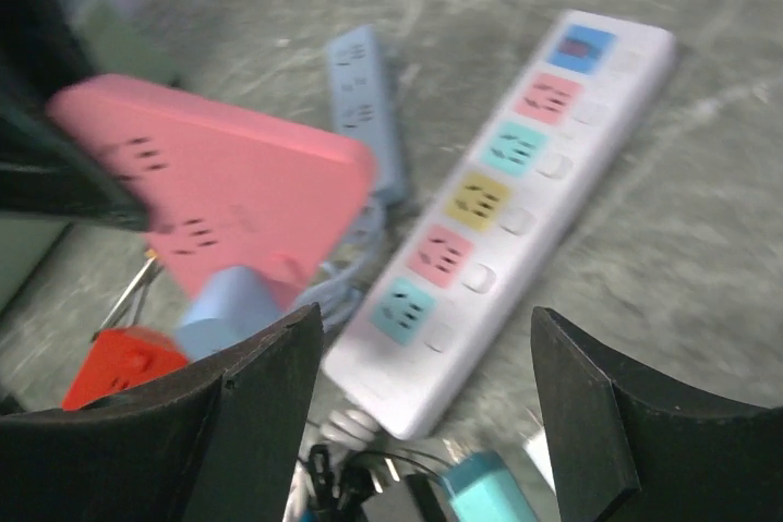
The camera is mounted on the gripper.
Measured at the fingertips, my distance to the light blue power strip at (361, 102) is 27.5 centimetres.
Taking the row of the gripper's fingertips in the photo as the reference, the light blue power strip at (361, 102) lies above it.
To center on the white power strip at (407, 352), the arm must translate left.
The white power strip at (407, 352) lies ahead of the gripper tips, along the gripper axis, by 5.7 centimetres.
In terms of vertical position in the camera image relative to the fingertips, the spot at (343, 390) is further down.
